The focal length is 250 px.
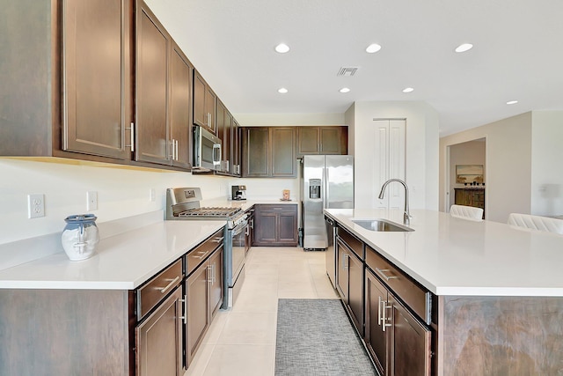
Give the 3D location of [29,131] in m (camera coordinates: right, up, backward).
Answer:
(-0.93, 0.21, -0.91)

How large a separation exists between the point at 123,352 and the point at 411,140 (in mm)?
4607

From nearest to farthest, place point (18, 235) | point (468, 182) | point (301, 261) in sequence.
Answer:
point (18, 235), point (301, 261), point (468, 182)

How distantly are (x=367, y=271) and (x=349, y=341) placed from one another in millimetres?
704

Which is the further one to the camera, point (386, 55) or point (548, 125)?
point (548, 125)

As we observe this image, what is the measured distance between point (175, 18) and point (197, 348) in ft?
8.38

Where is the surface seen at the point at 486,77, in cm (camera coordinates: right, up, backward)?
(273, 148, -329)

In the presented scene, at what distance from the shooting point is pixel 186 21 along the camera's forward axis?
2.12 meters

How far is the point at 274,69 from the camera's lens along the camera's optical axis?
10.0 ft

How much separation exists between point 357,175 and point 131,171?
3.46m

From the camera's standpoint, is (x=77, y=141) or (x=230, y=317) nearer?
(x=77, y=141)

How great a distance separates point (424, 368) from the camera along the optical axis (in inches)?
37.5

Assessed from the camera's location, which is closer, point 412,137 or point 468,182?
point 412,137

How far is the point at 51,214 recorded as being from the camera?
4.16 feet

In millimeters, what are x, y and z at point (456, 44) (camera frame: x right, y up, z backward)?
(1766, 1450, -2494)

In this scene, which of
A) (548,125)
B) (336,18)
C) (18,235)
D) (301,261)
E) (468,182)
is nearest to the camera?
(18,235)

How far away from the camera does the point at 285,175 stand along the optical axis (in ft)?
16.1

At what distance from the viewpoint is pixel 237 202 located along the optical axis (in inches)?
177

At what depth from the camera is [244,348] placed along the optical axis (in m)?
1.84

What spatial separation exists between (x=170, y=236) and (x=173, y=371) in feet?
2.55

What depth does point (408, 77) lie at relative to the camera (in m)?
3.30

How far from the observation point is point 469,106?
14.9 ft

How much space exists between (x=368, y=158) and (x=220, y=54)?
2.87 m
